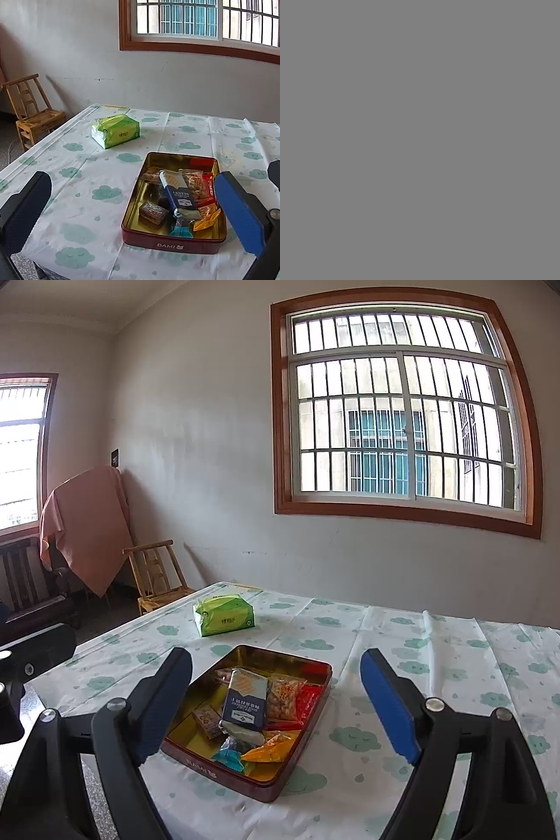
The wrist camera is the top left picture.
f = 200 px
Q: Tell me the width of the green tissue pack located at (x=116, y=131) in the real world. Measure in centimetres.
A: 9 centimetres
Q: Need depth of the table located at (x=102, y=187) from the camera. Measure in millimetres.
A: 433 millimetres
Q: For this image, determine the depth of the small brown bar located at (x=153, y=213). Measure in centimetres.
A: 33 centimetres
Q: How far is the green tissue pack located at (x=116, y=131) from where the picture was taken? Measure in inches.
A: 23 inches
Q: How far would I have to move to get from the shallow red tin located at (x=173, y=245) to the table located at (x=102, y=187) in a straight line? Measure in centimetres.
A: 22 centimetres
